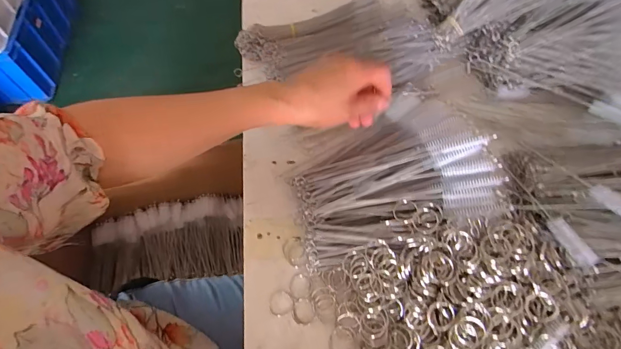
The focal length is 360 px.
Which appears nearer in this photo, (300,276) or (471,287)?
(471,287)

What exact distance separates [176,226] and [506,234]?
798 millimetres

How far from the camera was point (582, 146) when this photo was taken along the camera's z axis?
0.42m

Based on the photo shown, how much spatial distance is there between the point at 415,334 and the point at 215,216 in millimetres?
684

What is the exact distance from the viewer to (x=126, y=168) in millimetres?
356

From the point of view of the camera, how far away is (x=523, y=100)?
0.47 meters

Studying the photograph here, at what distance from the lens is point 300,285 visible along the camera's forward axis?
371 millimetres

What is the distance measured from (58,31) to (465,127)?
5.257 feet

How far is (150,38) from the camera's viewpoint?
164.3 cm

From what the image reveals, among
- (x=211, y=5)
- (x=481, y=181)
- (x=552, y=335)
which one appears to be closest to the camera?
(x=552, y=335)

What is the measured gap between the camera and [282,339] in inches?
13.76

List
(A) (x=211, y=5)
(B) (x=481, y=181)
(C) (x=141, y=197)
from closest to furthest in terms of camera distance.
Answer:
(B) (x=481, y=181)
(C) (x=141, y=197)
(A) (x=211, y=5)

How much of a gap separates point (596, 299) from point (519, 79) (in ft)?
0.82

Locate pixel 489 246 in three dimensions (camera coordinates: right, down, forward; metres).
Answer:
(0.169, 0.068, 0.339)

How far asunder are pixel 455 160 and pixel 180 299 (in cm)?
36.5

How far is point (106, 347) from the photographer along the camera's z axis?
0.22 meters

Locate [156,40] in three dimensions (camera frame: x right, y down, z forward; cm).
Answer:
(-70.7, -61.6, 164.6)

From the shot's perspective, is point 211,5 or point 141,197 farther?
point 211,5

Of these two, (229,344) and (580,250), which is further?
(229,344)

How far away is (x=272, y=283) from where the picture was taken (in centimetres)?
37.2

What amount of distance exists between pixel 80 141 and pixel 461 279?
368 millimetres

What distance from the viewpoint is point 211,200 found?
3.093ft

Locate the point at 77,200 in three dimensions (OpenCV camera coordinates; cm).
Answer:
(-20.1, 2.3, 31.0)
